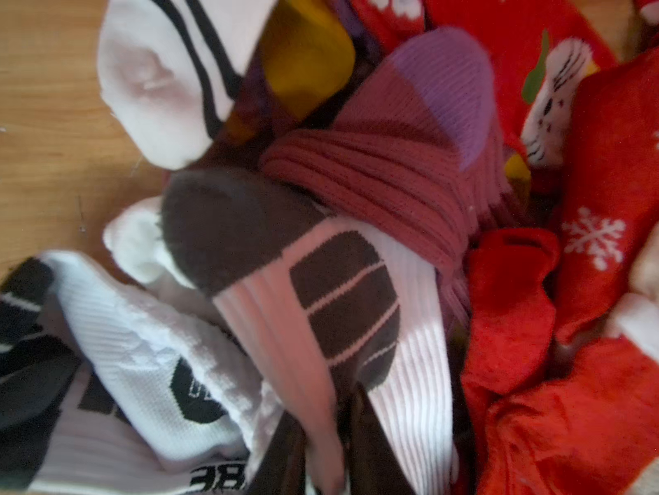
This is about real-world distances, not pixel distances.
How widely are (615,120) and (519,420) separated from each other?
0.400ft

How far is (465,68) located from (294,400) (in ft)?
0.372

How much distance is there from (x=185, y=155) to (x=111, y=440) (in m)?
0.118

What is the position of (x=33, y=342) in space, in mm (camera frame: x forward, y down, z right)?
(114, 37, -122)

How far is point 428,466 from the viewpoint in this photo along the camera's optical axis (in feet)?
0.381

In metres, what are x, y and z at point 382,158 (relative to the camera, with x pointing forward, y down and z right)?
(0.095, -0.029, 0.018)

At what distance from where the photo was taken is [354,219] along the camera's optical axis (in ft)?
0.313

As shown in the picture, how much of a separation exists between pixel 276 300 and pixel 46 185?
5.53 inches

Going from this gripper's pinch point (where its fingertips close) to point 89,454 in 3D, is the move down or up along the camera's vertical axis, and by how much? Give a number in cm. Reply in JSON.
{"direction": "down", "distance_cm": 2.8}

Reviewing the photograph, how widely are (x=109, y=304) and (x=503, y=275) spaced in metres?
0.162

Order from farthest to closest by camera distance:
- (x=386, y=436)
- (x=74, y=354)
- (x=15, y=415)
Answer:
(x=74, y=354), (x=15, y=415), (x=386, y=436)

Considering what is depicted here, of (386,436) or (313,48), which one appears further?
(313,48)

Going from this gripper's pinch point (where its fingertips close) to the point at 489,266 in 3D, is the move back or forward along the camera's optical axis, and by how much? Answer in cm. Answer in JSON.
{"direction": "forward", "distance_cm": 2.1}

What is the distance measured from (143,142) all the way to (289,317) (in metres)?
0.078

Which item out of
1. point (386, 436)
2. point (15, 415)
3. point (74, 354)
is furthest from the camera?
point (74, 354)

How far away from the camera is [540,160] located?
14.6 cm

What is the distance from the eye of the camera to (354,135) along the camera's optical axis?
0.097 m

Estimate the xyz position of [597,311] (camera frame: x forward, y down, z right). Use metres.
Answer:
(0.105, 0.022, 0.101)

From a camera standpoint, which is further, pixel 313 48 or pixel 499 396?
pixel 499 396

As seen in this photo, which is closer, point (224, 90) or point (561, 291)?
point (224, 90)

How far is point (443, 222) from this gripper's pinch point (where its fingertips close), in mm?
71

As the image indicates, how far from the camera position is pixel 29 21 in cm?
11.9

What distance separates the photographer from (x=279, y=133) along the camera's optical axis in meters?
0.118

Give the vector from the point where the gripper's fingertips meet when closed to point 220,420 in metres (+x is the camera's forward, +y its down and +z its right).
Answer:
(0.042, 0.031, -0.054)

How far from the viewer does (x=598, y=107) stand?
0.388ft

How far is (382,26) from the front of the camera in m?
0.100

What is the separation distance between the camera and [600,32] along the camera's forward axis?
0.150 meters
